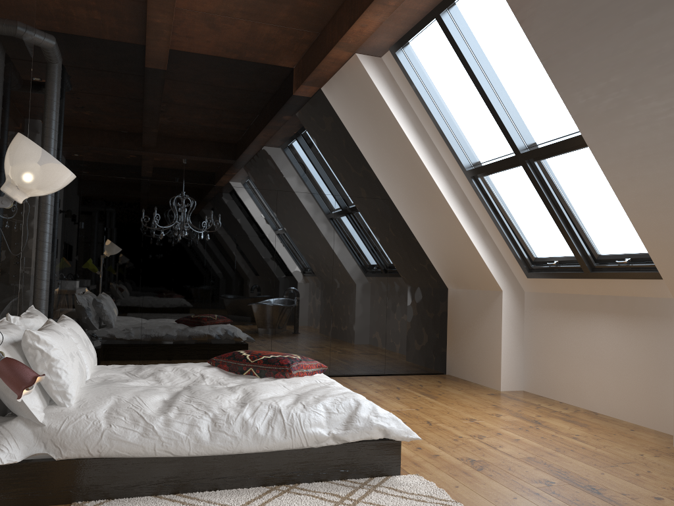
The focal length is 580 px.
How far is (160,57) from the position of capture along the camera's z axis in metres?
5.63

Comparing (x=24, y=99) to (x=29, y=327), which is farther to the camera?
(x=24, y=99)

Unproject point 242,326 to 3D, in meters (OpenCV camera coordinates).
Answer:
(-0.99, 0.77, 6.12)

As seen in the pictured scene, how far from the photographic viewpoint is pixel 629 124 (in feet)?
11.3

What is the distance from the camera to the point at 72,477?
265 cm

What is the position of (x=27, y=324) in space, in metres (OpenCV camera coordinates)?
(-1.85, 0.43, 3.49)

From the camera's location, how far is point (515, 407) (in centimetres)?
508

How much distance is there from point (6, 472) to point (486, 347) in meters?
4.66

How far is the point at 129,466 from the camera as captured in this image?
2.73 m

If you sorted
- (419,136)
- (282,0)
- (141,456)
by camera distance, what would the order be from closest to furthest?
(141,456) → (282,0) → (419,136)

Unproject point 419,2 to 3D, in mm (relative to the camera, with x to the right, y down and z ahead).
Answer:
(629, -1903, 4448)

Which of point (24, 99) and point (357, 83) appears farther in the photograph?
point (357, 83)

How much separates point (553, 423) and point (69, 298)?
447 centimetres

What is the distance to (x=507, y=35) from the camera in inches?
165

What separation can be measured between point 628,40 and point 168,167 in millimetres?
4320

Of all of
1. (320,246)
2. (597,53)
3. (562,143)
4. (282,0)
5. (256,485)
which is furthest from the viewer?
(320,246)

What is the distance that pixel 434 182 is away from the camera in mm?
5713

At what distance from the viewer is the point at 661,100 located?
10.5ft

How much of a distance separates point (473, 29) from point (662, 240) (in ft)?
6.70

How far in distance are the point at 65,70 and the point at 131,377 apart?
3436 millimetres

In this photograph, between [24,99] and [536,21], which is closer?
[536,21]

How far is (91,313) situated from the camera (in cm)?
565

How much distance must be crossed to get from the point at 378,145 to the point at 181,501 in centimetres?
434
